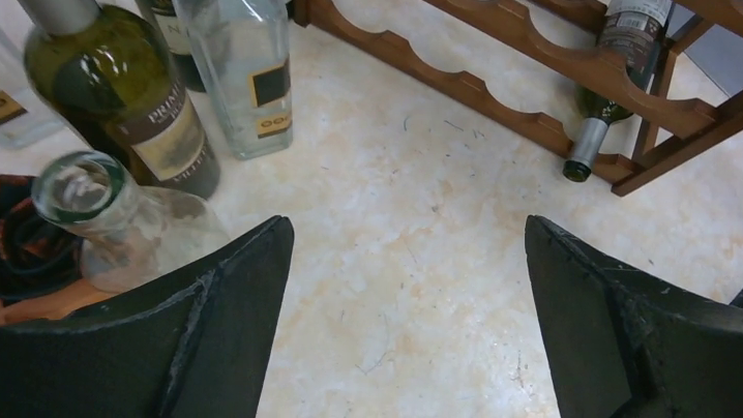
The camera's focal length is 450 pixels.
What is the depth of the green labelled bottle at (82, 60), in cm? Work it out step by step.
Real span ≈ 6.8 cm
Endpoints: (44, 100), (130, 12)
Apparent span = √((130 − 44)² + (100 − 12)²) = 123 px
Distance from the camera = focal length × real span / apparent span = 450 × 6.8 / 123 = 24.9 cm
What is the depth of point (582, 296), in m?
0.102
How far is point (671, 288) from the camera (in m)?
0.089
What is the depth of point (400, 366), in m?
0.395
